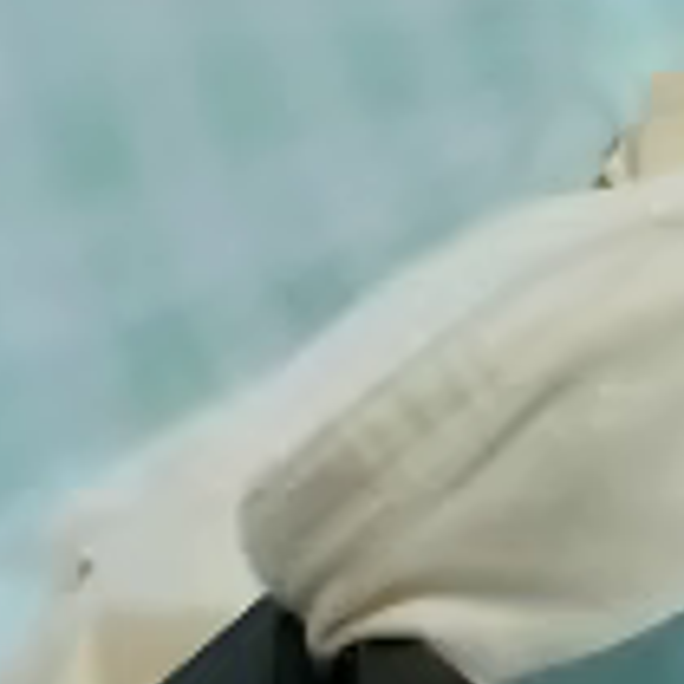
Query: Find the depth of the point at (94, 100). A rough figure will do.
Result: The distance from the camera to the point at (94, 100) is 22 inches.
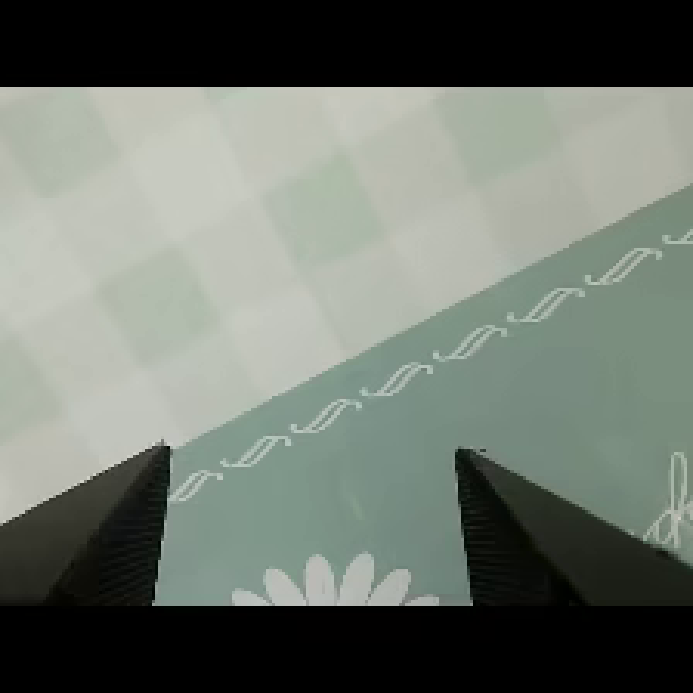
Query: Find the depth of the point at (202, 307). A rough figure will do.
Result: The distance from the camera to the point at (202, 307) is 12 inches.
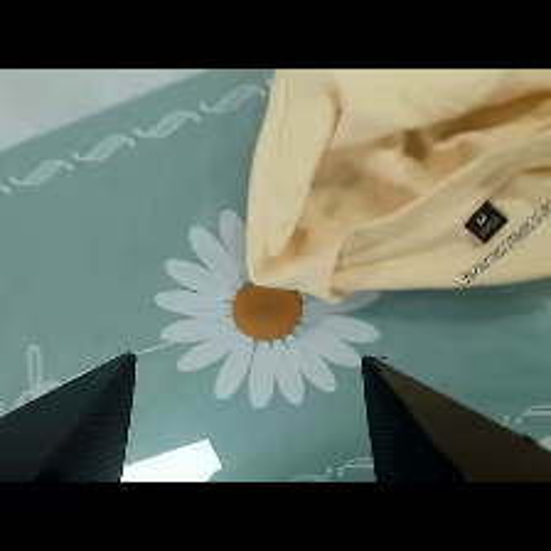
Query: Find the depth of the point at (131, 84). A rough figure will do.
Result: The distance from the camera to the point at (131, 84) is 12 inches.
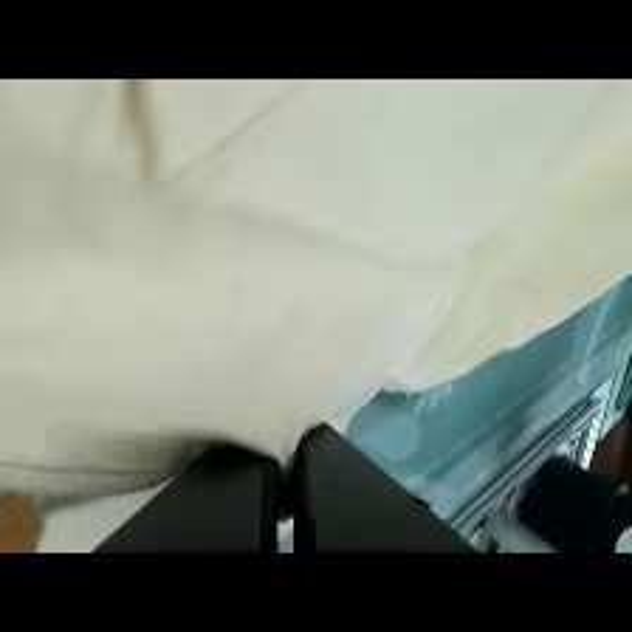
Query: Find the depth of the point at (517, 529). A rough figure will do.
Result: The distance from the camera to the point at (517, 529) is 28 inches.
